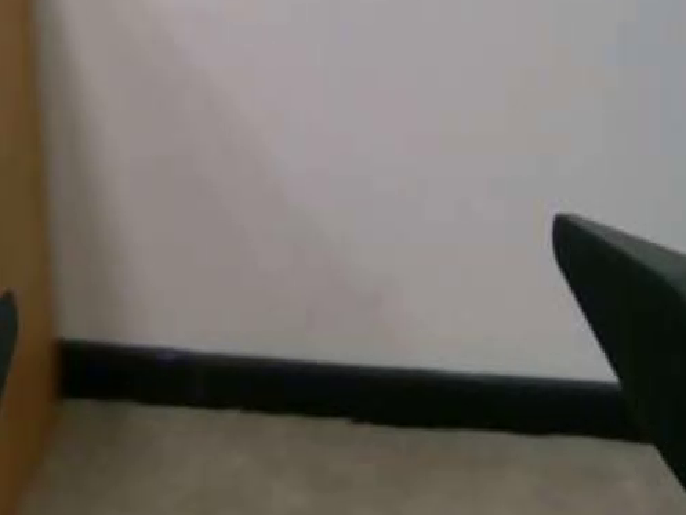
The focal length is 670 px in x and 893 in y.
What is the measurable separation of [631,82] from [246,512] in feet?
1.521

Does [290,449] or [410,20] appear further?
[290,449]

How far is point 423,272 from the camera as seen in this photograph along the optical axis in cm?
69.6

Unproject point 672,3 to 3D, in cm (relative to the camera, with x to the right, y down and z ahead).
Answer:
(27.9, -16.4, 60.7)

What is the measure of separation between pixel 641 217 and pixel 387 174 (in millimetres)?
240

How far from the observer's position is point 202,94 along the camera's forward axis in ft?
2.026

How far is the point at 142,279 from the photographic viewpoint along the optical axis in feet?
2.263

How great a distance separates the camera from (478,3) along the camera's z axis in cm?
59.9

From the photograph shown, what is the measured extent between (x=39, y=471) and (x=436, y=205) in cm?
44.4

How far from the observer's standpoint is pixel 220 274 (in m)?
0.690

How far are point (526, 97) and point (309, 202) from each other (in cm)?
21.2

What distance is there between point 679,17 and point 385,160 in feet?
0.870

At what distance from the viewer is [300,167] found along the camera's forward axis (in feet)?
2.130

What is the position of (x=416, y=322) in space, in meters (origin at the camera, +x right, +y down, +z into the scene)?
(0.071, 0.049, 0.718)

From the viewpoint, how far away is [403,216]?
2.205ft

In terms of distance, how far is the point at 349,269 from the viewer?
27.28 inches

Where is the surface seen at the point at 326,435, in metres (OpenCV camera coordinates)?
(-0.021, 0.143, 0.749)

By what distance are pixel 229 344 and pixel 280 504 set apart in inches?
5.28

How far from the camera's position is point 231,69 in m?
0.610
